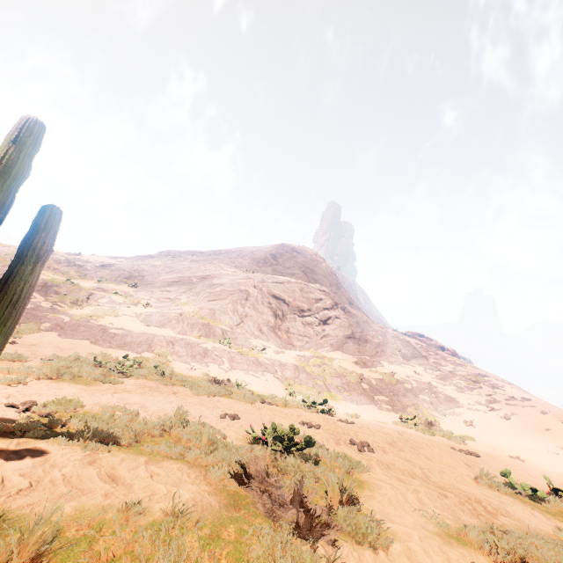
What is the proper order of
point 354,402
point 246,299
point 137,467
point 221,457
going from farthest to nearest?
point 246,299, point 354,402, point 221,457, point 137,467

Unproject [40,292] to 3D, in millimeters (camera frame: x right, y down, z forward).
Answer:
(-16567, 754, 19312)

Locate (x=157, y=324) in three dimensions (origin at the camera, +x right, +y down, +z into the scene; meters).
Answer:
(-8.22, 2.82, 18.59)

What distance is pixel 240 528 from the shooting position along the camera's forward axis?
99.0 inches

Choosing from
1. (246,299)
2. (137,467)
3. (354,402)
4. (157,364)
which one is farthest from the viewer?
(246,299)

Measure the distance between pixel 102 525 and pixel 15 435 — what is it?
2.13 meters

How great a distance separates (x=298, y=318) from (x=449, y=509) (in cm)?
2158

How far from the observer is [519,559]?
10.5ft

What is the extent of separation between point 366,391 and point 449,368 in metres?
10.2

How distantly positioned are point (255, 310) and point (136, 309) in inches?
359

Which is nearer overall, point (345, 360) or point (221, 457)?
point (221, 457)

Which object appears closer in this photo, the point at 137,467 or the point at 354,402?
the point at 137,467

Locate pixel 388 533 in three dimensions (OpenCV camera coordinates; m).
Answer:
(1.25, 2.94, 3.28)

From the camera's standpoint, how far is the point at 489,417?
15883mm

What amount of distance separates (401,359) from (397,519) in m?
20.8

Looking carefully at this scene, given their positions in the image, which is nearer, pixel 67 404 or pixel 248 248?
pixel 67 404

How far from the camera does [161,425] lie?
518 centimetres

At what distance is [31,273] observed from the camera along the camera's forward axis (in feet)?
12.6

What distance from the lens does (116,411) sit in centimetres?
564

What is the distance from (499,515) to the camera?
472cm

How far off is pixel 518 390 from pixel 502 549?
22904mm

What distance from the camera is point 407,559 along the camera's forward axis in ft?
9.45

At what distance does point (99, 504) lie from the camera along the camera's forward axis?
96.7 inches
